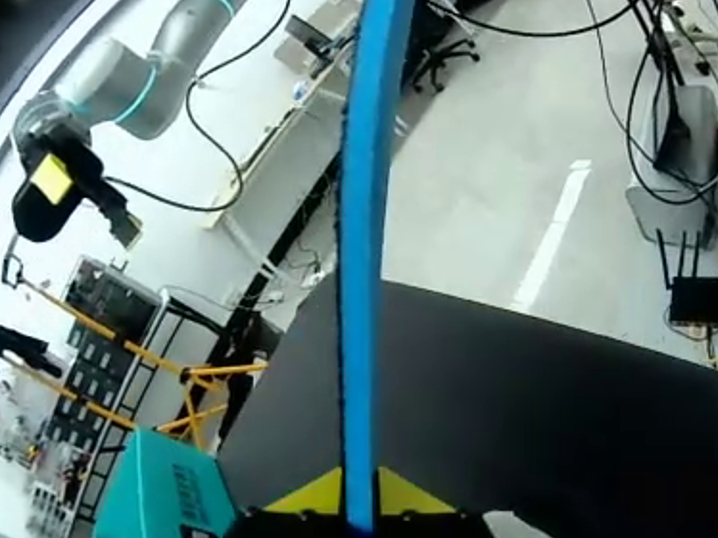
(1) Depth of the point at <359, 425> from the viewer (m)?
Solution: Relative to the camera, the point at <359, 425> sits at a depth of 0.08 m.
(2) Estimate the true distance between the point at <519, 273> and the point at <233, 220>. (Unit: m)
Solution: Taking depth into account, the point at <519, 273> and the point at <233, 220> are 2.01 m apart.
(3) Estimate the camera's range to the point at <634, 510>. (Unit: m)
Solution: Looking through the camera, the point at <634, 510> is about 0.18 m away.
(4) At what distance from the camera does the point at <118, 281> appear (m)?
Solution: The estimated depth of the point at <118, 281> from the camera is 2.29 m.
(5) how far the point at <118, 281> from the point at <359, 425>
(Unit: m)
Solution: distance from the point at <118, 281> to the point at <359, 425> is roughly 2.70 m
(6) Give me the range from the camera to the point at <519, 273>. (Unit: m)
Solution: Seen from the camera, the point at <519, 273> lies at a depth of 1.39 m.
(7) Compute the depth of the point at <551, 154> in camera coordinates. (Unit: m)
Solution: The distance from the camera to the point at <551, 154> comes out to 1.60 m.
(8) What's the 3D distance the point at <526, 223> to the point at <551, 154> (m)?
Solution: The Euclidean distance from the point at <526, 223> to the point at <551, 154> measures 0.40 m.
